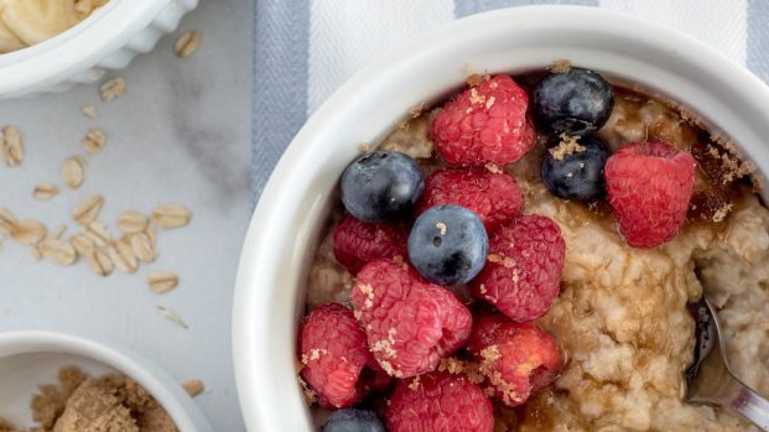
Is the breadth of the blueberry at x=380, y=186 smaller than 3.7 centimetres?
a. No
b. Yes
b.
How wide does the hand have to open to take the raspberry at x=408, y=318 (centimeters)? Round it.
2 centimetres
